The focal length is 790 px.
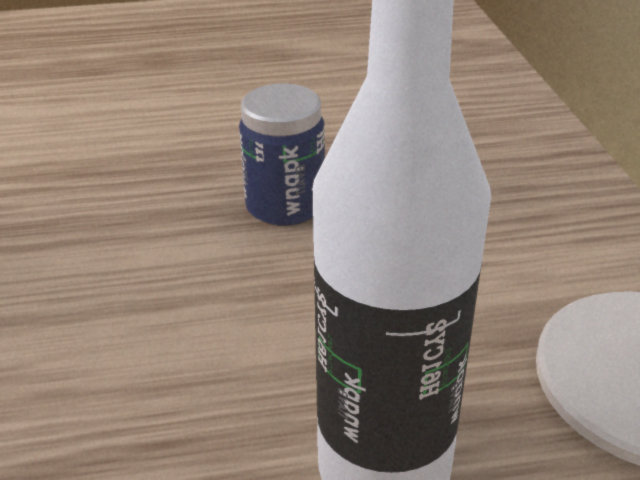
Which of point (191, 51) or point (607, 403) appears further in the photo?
point (191, 51)

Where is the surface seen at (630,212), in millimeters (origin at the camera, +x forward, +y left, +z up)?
(644, -252, 22)

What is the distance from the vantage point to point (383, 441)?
15.12 inches

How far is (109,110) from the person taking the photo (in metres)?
0.793

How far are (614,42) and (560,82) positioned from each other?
43.8 cm

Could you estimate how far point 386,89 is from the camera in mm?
298

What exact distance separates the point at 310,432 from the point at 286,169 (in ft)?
0.688

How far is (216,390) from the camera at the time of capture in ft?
1.628

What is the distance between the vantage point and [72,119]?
779mm

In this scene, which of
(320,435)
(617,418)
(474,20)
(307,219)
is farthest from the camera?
(474,20)

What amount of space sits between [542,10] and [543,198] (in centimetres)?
285.9

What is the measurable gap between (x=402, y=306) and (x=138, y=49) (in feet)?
2.215

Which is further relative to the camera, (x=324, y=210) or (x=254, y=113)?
(x=254, y=113)

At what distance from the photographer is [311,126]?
1.928ft

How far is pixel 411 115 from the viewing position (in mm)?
298

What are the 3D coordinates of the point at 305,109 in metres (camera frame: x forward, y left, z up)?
(0.584, 0.011, 0.096)

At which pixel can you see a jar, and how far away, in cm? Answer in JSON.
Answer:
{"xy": [281, 152], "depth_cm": 58.6}

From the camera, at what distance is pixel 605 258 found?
597 millimetres
